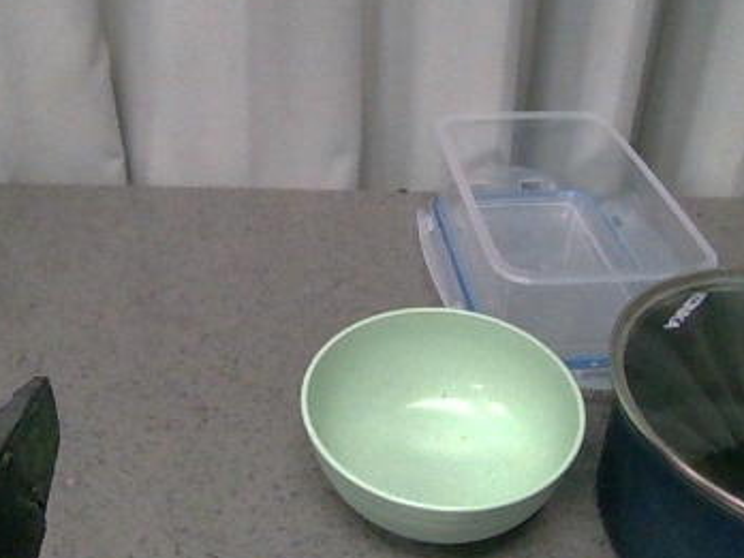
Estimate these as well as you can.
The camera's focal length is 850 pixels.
[request] How far must the arm move sideways so the gripper is aligned with the green bowl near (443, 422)?
[reply] right 57 mm
[request] What forward advance puts the fingertips level with the green bowl?
[reply] ~267 mm
